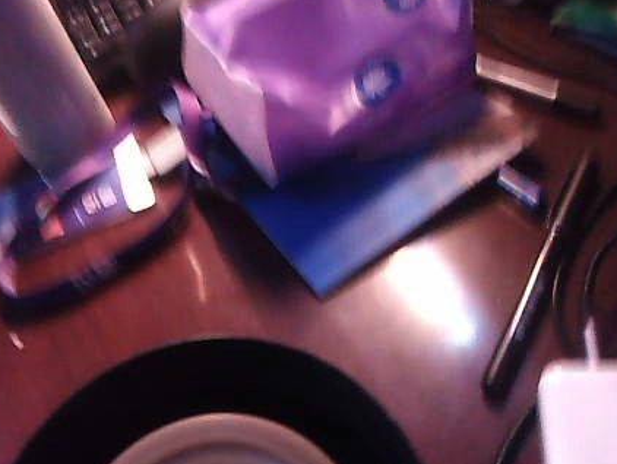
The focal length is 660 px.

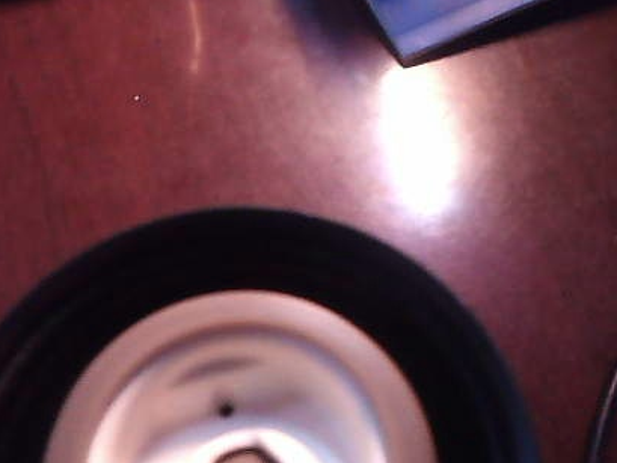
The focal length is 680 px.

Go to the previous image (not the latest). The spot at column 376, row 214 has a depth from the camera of 34.8 cm.
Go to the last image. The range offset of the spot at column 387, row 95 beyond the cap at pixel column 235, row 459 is 15.8 cm.
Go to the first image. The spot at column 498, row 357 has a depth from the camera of 28.3 cm.
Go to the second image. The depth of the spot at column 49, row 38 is 24.9 cm.
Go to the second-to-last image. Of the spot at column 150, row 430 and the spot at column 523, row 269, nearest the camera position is the spot at column 150, row 430.
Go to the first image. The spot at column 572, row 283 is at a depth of 30.6 cm.
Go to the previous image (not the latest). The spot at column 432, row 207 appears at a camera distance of 34.1 cm.
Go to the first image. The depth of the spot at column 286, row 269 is 34.8 cm.
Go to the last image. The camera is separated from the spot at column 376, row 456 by 7.0 cm.
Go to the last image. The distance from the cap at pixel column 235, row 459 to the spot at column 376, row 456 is 1.5 cm.
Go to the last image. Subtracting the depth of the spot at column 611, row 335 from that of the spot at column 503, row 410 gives -11.5 cm.
